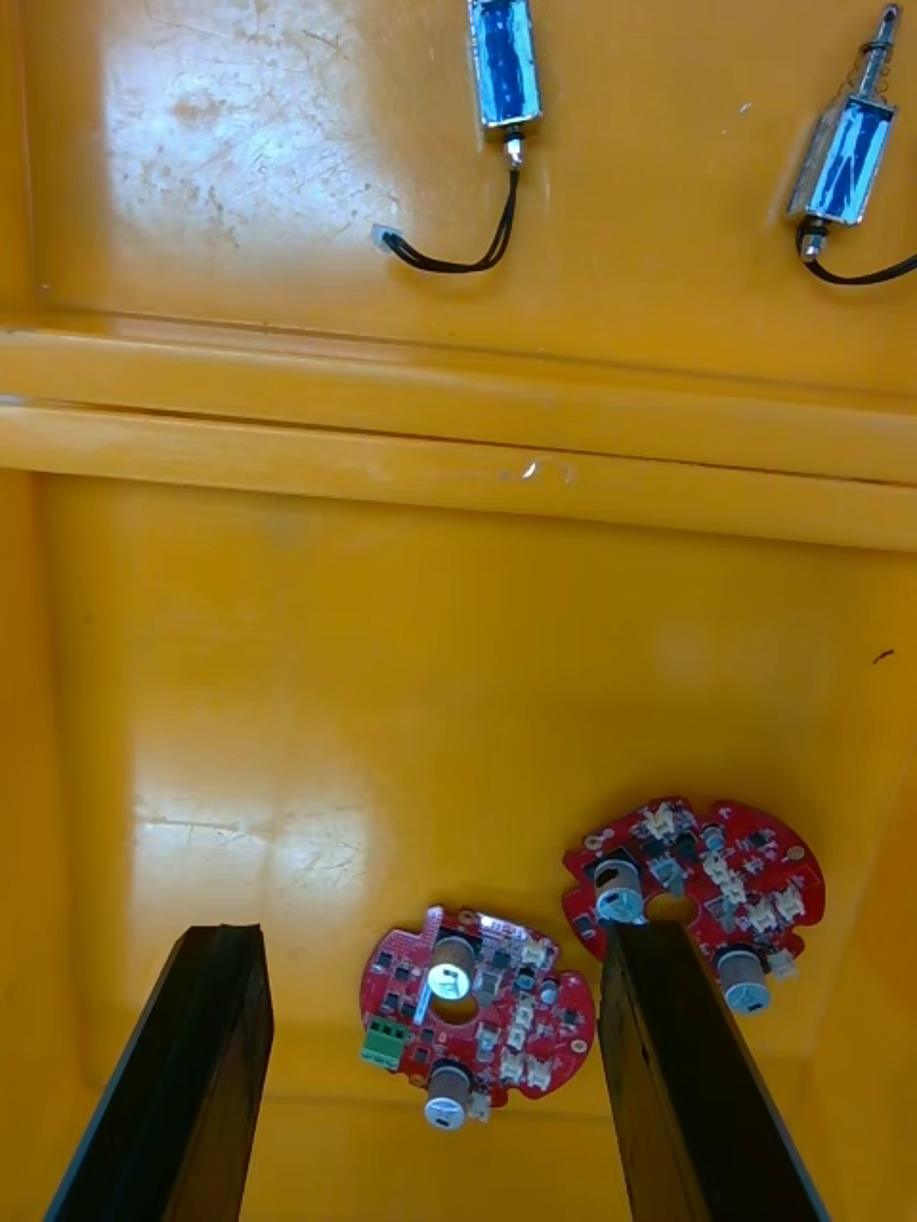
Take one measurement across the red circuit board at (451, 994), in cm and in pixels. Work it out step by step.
True size ≈ 9.3 cm
Edges: (373, 950), (580, 1067)
Size in pixels = √((580 - 373)² + (1067 - 950)²) = 238 px
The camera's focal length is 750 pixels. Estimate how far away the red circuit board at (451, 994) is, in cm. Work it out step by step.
Distance from the camera = focal length · true size / size in pixels = 750 · 9.3 / 238 = 29.3 cm
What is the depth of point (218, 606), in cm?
24.9
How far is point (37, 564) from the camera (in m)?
0.24
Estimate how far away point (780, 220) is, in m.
0.21
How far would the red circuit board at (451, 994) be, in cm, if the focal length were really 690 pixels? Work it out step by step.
Distance from the camera = focal length · true size / size in pixels = 690 · 9.3 / 238 = 27.0 cm
